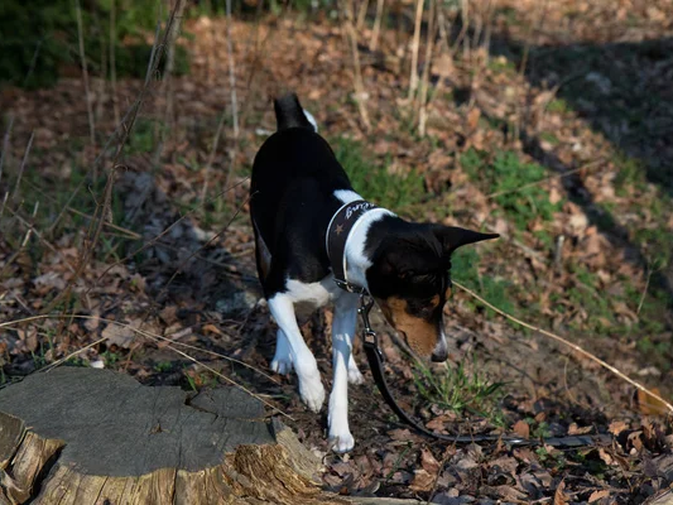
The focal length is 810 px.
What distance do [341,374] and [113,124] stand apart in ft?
16.9

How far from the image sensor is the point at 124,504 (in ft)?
9.94

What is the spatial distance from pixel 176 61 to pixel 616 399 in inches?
257

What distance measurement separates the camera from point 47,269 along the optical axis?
558cm

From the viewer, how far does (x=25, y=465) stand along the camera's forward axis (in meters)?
3.15

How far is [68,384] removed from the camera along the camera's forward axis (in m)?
3.57

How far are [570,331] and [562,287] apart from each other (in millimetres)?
578

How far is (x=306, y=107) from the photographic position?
907 centimetres

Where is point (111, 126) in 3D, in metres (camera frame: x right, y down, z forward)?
(-2.34, -1.31, 8.37)

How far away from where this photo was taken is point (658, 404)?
5714 millimetres

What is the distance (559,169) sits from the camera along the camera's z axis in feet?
28.0

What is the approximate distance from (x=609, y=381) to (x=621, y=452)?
5.86 feet

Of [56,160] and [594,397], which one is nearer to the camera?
[594,397]

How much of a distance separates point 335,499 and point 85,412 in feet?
3.69

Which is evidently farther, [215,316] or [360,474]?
[215,316]

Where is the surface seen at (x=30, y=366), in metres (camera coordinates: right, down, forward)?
(-1.66, 0.62, 4.34)

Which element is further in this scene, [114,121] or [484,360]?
[114,121]

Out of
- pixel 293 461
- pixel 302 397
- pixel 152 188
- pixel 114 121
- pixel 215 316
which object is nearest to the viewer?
pixel 293 461

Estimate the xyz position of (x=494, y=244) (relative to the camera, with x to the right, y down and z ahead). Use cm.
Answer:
(140, -7, 720)

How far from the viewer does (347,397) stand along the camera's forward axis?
4549mm

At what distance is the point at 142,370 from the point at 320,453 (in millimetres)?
1153

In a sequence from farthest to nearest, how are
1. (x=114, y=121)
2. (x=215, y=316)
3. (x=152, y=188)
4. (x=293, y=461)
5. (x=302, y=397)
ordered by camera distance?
(x=114, y=121) → (x=152, y=188) → (x=215, y=316) → (x=302, y=397) → (x=293, y=461)

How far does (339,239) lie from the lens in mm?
4028
